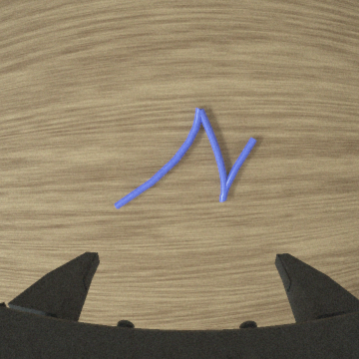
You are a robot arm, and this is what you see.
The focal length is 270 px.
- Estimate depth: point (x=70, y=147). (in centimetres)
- 21.2 centimetres
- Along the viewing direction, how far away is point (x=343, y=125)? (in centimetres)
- 20.7 centimetres
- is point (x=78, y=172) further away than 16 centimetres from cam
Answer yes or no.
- yes
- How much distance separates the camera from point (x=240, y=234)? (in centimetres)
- 23.9 centimetres
